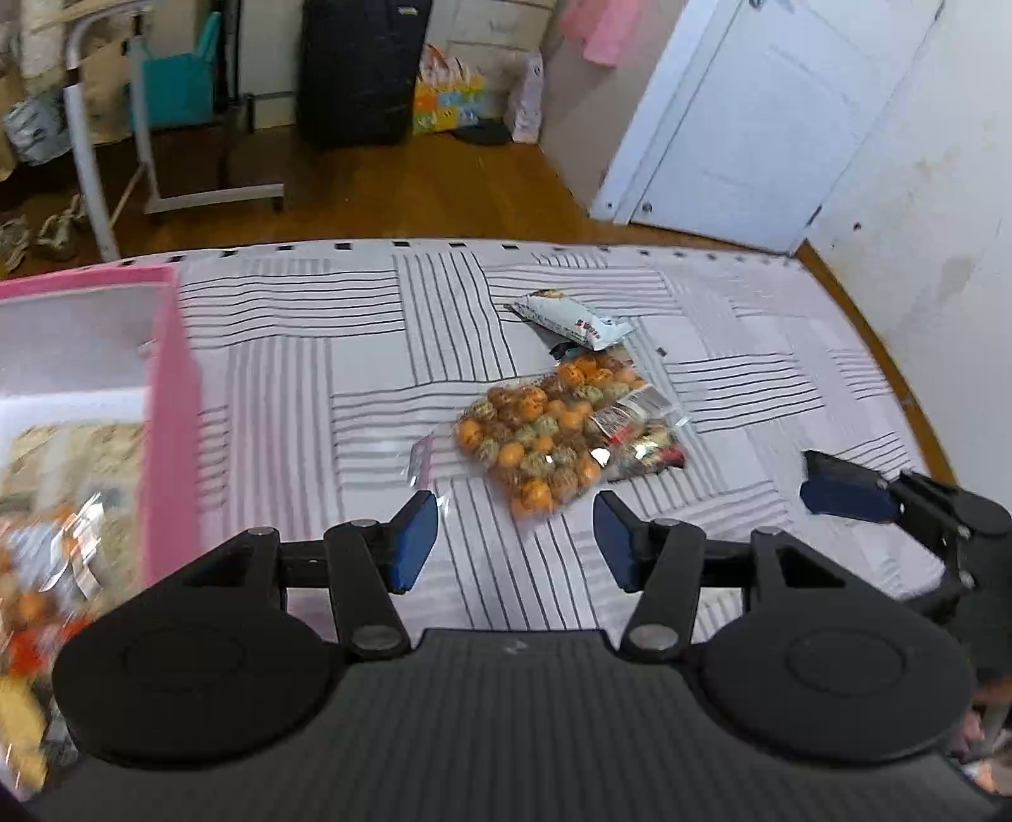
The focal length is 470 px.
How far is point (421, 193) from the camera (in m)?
1.221
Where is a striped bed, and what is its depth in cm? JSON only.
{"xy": [298, 355], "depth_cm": 31.6}
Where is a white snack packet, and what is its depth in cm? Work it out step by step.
Location: (573, 320)
Endpoints: (562, 337), (577, 301)
Size in pixels = sqrt((577 - 562)^2 + (337 - 301)^2) = 39 px
Actual size: about 3.0 cm
Depth = focal length * actual size / size in pixels = 470 * 3.0 / 39 = 36.2 cm
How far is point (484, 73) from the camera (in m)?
1.403
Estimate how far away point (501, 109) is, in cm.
154.4
